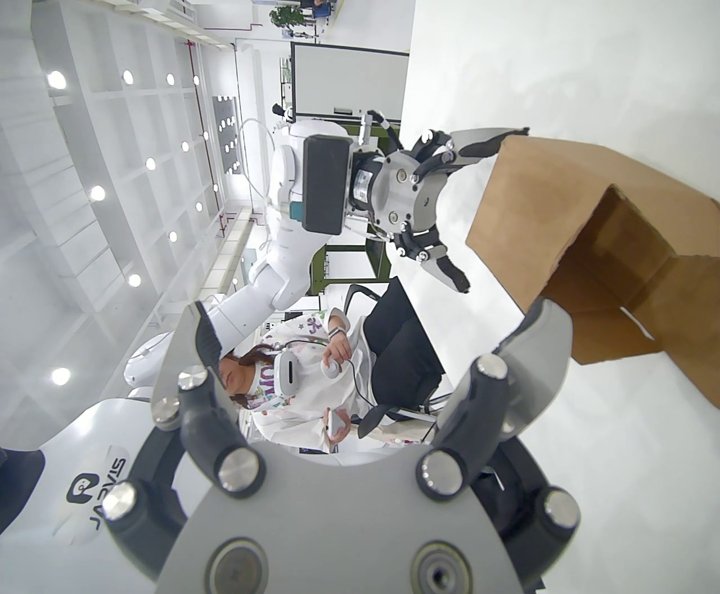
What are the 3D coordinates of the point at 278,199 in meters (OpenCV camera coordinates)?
(-0.102, -0.110, 0.358)

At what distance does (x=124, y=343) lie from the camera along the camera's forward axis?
4086 mm

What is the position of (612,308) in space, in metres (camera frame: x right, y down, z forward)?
(0.170, 0.018, 0.163)

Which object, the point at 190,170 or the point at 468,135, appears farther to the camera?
the point at 190,170

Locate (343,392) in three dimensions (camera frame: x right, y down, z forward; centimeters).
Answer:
(-4.0, 38.7, 91.5)

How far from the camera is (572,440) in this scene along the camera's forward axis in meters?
0.206

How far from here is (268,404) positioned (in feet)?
2.964

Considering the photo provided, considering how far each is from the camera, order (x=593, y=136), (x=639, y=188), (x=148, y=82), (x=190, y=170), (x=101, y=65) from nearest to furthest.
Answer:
(x=639, y=188) < (x=593, y=136) < (x=101, y=65) < (x=148, y=82) < (x=190, y=170)

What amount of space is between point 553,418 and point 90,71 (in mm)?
5821

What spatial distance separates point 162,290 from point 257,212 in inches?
103.67

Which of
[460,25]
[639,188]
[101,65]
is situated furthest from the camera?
[101,65]

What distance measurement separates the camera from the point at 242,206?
6335 millimetres

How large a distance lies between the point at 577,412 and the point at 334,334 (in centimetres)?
77.8

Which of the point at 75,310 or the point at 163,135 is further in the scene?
the point at 163,135

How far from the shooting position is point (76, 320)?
3.501m

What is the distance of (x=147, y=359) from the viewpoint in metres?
0.459

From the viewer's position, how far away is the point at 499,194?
0.566 feet

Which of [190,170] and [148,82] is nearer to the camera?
[148,82]

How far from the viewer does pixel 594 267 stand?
7.23 inches

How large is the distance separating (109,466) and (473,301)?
478mm

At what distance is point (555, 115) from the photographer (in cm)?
20.5

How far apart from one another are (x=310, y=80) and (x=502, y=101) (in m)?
1.327

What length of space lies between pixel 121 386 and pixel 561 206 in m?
5.450
